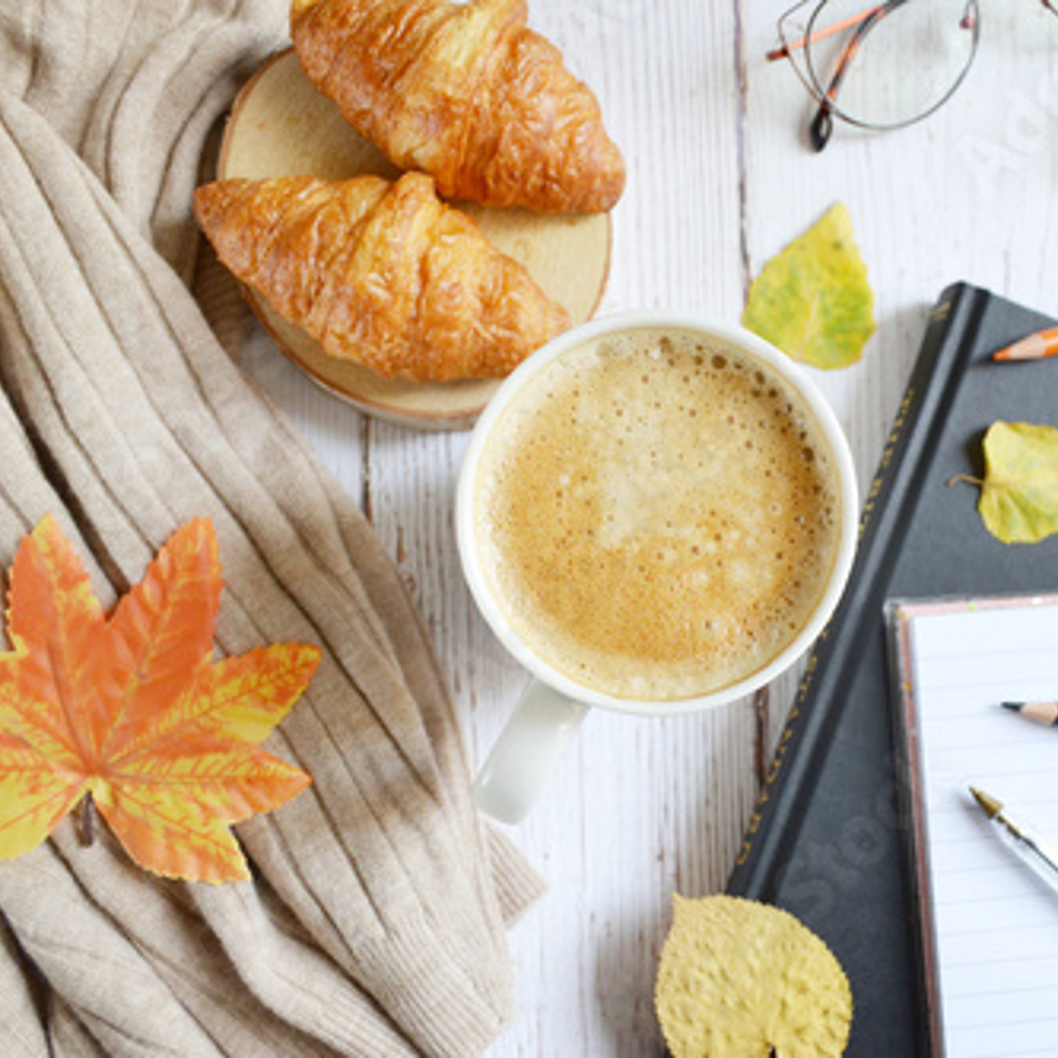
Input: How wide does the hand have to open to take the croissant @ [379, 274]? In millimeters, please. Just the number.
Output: 51
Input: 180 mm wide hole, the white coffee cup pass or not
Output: yes
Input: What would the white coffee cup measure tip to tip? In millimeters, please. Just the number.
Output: 132
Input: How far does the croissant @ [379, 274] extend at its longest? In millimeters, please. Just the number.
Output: 97
